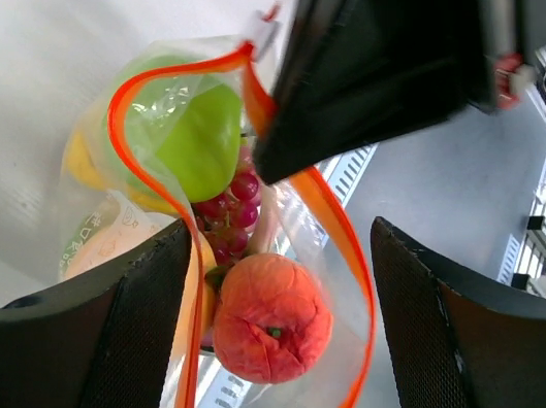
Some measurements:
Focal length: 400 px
the green apple at (193, 139) left-right offset from the jaws: Left: 4.4 centimeters.
gripper approach offset of the green apple at (193, 139): 6.3 centimeters.
